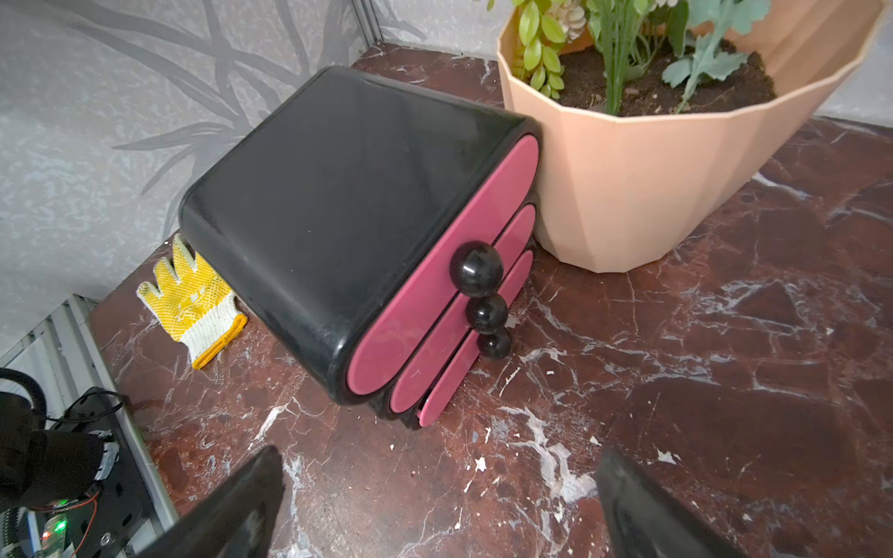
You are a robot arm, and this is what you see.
The black knob seen at (476,264): how wide? In inches, please.
roughly 1.2 inches
Who's closer to the camera, the yellow-and-white glove seen at (190,301) or the black knob seen at (476,264)?
The black knob is closer to the camera.
